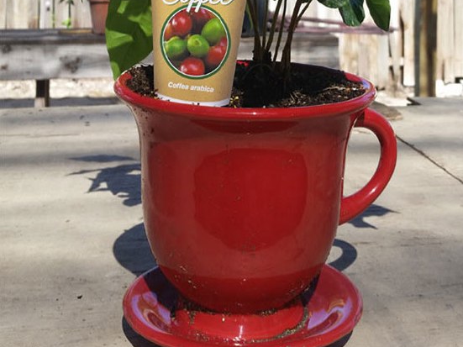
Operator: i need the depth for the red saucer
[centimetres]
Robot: ~86.8 cm.
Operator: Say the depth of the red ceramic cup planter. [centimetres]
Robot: ~83.4 cm.
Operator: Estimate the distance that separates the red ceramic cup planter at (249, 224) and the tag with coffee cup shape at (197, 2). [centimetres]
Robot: ~15.9 cm.
